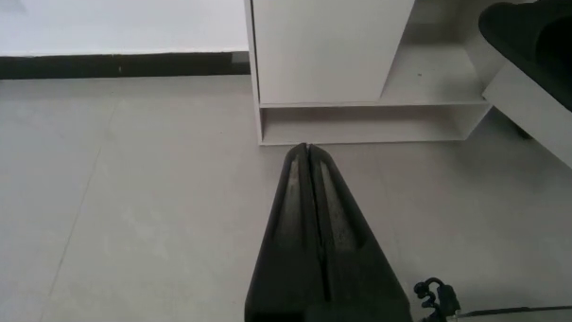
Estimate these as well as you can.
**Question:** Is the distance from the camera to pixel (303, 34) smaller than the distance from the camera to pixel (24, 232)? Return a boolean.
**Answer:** true

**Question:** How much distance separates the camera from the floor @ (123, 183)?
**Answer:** approx. 58.8 cm

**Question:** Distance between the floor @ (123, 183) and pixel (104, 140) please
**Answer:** approx. 12.4 cm

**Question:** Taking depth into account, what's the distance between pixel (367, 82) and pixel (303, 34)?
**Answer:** approx. 14.2 cm

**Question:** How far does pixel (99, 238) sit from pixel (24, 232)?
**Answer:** approx. 13.7 cm

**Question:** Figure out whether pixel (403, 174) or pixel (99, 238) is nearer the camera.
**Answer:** pixel (99, 238)

